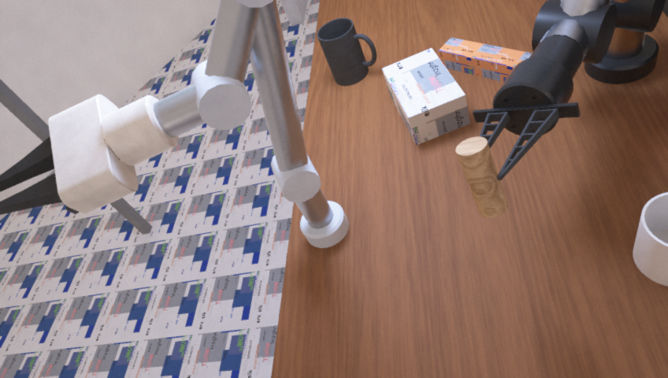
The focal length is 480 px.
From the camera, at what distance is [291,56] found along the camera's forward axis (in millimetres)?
2853

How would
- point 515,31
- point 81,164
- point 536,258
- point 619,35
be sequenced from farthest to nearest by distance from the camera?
point 515,31, point 619,35, point 536,258, point 81,164

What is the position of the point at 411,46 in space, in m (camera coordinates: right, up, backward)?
(0.169, 0.311, -1.038)

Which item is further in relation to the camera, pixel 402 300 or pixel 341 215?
pixel 341 215

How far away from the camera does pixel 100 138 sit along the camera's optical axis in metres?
0.510

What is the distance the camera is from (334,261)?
738mm

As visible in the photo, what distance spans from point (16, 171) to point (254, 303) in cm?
132.6

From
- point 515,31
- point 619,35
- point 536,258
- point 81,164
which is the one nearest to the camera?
point 81,164

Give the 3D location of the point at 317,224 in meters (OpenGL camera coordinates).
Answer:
(-0.026, -0.055, -0.737)

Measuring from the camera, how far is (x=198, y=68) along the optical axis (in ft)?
1.725

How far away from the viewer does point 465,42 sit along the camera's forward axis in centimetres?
91.6

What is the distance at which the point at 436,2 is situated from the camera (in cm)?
111.8

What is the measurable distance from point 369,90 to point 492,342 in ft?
1.889

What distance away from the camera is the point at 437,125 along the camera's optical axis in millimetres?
818

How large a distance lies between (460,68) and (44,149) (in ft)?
2.340

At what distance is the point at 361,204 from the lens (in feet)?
2.607

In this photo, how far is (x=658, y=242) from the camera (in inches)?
20.44

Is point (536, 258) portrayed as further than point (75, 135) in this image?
Yes

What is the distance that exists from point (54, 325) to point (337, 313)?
1.878m

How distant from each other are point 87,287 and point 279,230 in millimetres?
932

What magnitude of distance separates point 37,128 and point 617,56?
183.4 centimetres

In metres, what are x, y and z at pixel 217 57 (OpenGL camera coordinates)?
(-0.121, 0.137, -0.496)

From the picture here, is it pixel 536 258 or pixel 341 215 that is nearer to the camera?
pixel 536 258
